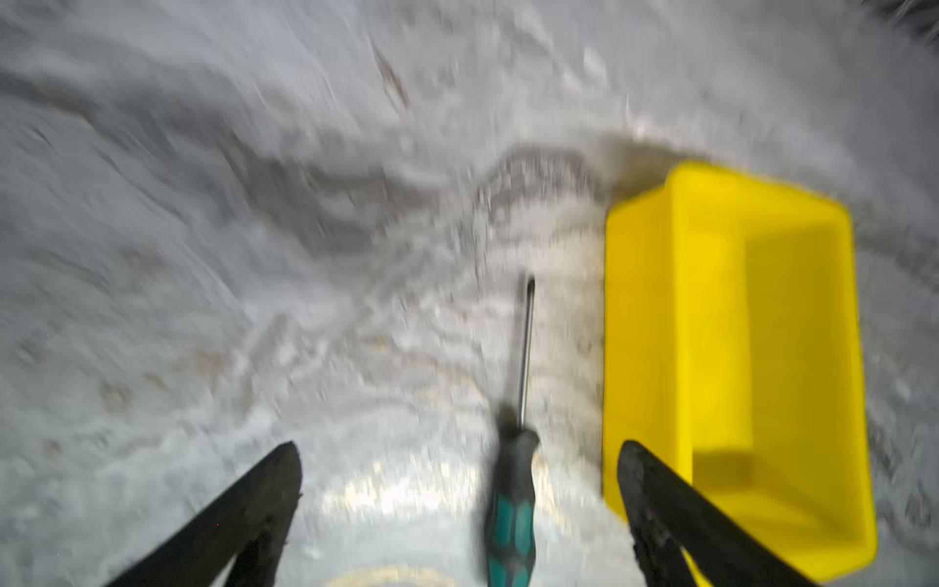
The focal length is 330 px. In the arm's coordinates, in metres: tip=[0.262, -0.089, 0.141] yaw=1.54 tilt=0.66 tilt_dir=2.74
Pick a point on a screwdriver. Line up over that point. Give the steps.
Screwdriver: at (510, 530)
Spot straight below the gripper: (407, 391)
Offset right in the image ≈ 0.062 m
Offset up in the image ≈ -0.078 m
Image right, in the arm's axes = (cos(yaw), sin(yaw)) = (cos(1.54), sin(1.54)) = (0.031, 1.000)
Image up, in the arm's axes = (-sin(yaw), cos(yaw)) = (-1.000, 0.031)
Move = offset right × image right + offset up × image up = 0.062 × (0.031, 1.000) + (-0.078) × (-1.000, 0.031) = (0.080, 0.060) m
Goal = tip + move = (0.262, -0.089) + (0.080, 0.060) = (0.342, -0.029) m
Distance to move = √(0.080² + 0.060²) = 0.100 m
Lined up already (within 0.02 m)? 0.100 ≥ 0.02, so no
